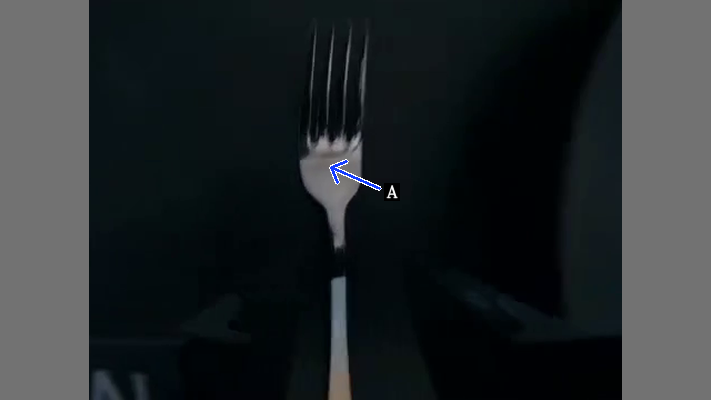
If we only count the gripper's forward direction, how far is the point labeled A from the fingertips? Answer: ~2.1cm
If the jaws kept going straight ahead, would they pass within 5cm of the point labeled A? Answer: yes
